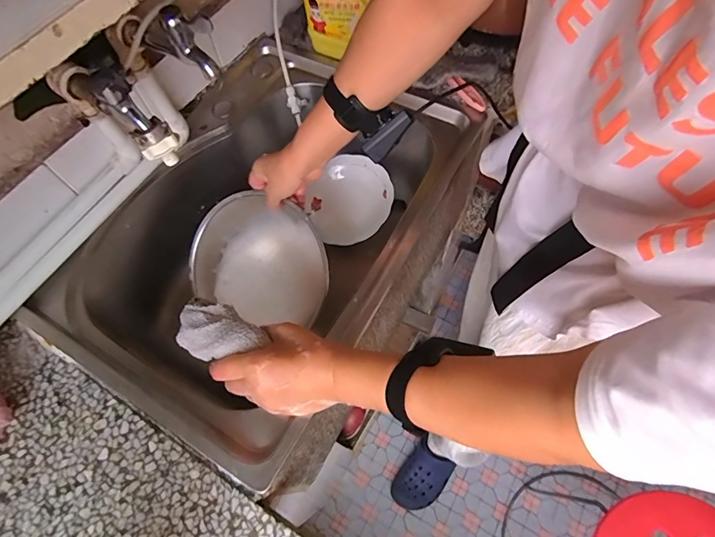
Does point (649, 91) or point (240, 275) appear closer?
point (649, 91)

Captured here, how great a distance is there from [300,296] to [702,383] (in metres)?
0.577

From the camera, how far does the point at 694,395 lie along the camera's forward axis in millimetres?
174

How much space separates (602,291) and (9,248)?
66.4 cm

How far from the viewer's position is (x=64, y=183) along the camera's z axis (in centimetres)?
51.8

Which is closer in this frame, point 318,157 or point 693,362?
point 693,362

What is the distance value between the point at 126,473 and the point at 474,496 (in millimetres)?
954

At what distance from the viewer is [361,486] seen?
1111mm

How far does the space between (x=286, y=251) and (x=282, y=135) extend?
215 mm

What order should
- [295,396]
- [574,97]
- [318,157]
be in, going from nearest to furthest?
[574,97], [295,396], [318,157]

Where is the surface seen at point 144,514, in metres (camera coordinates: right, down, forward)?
(-0.214, 0.246, 0.408)

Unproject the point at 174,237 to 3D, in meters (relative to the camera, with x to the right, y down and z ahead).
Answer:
(-0.311, -0.054, 0.692)

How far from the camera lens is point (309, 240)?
68.3 centimetres

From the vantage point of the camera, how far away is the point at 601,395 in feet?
0.703

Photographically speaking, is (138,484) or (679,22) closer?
(679,22)

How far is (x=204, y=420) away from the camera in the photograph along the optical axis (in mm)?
449

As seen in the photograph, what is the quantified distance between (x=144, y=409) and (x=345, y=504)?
32.73 inches

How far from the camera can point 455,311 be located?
4.382 ft

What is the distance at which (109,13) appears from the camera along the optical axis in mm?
249

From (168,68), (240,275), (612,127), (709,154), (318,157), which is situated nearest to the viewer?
(709,154)

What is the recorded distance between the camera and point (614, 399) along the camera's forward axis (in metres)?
0.208

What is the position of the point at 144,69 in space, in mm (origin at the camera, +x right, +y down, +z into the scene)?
(-271, -252, 516)

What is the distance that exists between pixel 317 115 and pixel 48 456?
18.69 inches
